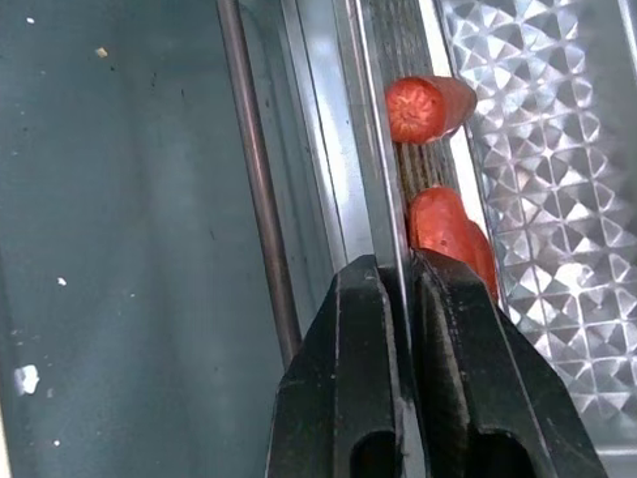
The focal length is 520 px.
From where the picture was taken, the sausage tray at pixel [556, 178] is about 23 cm away.
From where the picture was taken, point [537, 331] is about 24 cm away.
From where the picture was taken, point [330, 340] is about 7 cm away.
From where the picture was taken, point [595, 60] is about 22 cm away.
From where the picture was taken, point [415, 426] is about 8 cm away.
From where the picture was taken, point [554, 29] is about 23 cm away.
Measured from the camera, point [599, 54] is 22 cm away.
